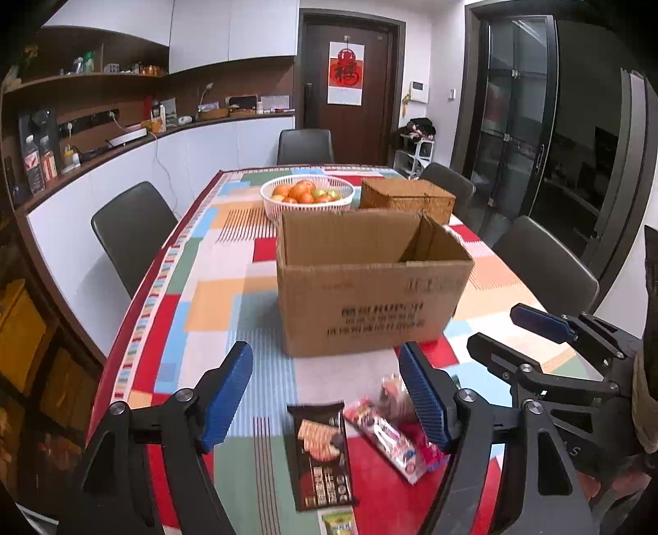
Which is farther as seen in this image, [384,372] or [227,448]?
[384,372]

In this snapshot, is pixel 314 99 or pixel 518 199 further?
pixel 314 99

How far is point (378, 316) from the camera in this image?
0.960 ft

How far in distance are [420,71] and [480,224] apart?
1.549m

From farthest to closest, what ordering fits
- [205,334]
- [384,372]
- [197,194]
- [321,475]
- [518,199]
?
[197,194], [518,199], [205,334], [384,372], [321,475]

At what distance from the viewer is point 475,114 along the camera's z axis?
1.447m

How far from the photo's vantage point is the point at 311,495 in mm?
170

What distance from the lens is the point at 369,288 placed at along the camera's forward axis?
10.40 inches

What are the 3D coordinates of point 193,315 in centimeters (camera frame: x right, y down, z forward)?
(-22.7, 7.9, 37.6)

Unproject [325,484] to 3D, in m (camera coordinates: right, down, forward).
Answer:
(-0.003, 0.209, 0.180)

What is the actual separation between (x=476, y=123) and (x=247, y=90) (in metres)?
1.861

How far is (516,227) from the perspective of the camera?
0.613m

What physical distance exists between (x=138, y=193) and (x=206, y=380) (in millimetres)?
958

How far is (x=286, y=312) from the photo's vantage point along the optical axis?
27.0 cm

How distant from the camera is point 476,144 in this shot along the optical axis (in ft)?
5.123

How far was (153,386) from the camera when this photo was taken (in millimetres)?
261

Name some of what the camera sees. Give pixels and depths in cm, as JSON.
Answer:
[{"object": "cardboard box", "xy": [370, 284], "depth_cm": 26.0}, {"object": "table", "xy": [213, 296], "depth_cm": 41.6}]

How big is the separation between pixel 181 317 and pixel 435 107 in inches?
96.48
